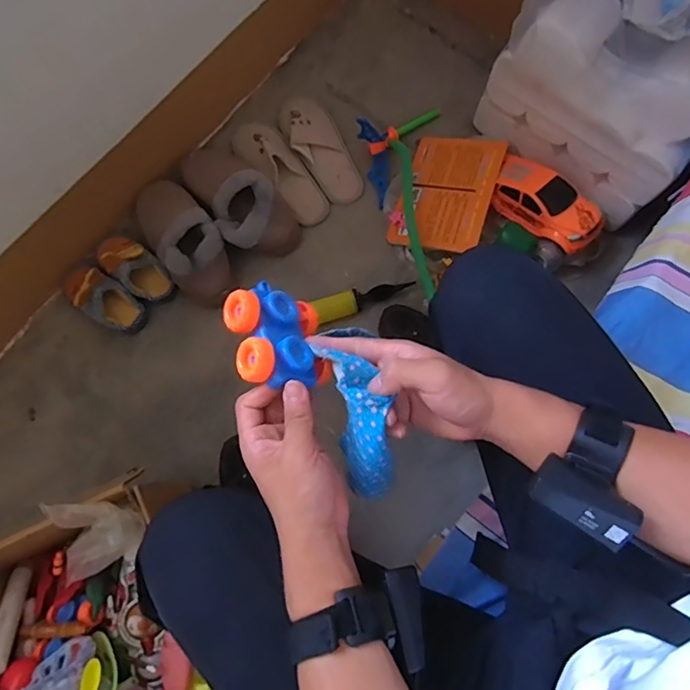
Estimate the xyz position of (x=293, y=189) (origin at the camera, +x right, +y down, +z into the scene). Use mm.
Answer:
(-103, -312, 1006)

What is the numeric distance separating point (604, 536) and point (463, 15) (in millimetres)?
1153

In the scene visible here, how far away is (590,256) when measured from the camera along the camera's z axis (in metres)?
0.958

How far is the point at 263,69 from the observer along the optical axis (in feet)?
3.538

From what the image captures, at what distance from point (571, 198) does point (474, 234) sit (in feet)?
0.592

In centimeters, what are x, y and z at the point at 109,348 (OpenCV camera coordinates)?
(-43.8, 0.7, 94.0)

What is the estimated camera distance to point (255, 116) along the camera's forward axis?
3.445ft

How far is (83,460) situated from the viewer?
89.5 cm

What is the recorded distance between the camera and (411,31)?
111.8cm

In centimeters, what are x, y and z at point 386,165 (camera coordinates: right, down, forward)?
(8.5, -36.3, 101.0)

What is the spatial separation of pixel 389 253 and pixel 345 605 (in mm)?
730

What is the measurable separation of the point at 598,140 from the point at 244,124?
68.1 centimetres

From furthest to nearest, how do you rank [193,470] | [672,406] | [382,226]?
[382,226] → [193,470] → [672,406]

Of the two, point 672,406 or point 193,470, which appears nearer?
point 672,406

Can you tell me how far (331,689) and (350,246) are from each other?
2.561 feet

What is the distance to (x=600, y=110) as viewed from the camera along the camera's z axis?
0.804m

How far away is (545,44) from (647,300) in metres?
0.453

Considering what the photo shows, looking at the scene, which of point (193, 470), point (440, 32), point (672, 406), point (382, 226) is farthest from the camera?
point (440, 32)

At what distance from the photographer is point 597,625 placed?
353mm

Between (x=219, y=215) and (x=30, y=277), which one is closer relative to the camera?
(x=219, y=215)

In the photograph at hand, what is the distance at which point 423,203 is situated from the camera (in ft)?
3.202

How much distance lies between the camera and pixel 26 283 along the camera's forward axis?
113.1cm

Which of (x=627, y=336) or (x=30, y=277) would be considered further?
(x=30, y=277)
